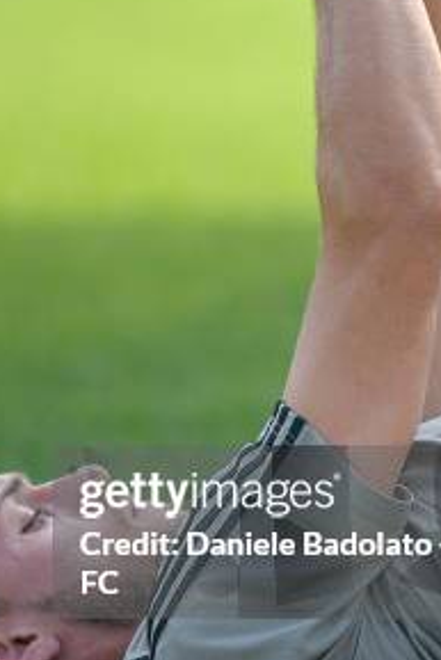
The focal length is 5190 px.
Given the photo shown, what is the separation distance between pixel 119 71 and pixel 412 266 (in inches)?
1097

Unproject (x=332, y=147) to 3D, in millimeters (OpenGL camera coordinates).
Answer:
(157, 257, -7278)

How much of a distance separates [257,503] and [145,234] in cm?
1803

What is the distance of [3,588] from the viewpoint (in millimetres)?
7964

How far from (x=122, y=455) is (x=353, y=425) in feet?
4.69

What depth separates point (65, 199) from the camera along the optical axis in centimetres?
2743

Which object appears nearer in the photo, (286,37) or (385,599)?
(385,599)

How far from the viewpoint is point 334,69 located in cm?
736

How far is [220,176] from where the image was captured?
29.0m

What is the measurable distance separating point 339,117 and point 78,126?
79.6 feet

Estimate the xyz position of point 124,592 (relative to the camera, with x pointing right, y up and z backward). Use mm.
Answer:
(-146, -400, -7892)

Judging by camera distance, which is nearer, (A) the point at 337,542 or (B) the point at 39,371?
(A) the point at 337,542

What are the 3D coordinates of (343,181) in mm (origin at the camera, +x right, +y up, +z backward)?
(172, 207, -7232)

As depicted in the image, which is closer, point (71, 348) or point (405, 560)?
point (405, 560)

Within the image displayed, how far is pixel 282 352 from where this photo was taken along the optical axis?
1932 centimetres

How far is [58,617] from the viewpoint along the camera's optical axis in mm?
7887

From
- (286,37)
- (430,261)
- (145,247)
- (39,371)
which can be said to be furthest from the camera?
(286,37)

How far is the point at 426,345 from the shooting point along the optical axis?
732 cm

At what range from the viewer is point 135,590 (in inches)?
311

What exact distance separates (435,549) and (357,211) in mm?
731

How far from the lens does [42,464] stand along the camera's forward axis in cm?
1489

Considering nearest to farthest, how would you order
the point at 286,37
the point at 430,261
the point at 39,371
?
1. the point at 430,261
2. the point at 39,371
3. the point at 286,37

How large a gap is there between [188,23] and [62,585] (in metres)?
30.2
